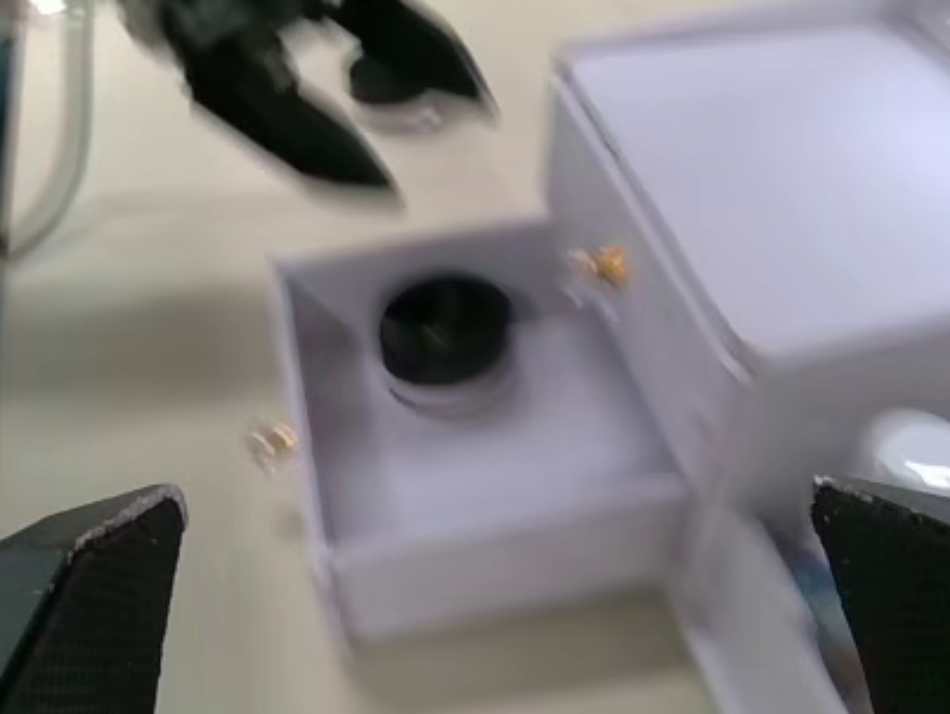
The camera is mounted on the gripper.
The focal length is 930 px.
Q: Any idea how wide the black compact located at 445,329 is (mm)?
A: 48 millimetres
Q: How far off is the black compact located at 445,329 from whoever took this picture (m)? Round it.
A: 0.35 metres
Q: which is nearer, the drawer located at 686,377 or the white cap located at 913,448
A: the white cap
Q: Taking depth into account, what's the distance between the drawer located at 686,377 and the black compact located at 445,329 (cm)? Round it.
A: 12 centimetres
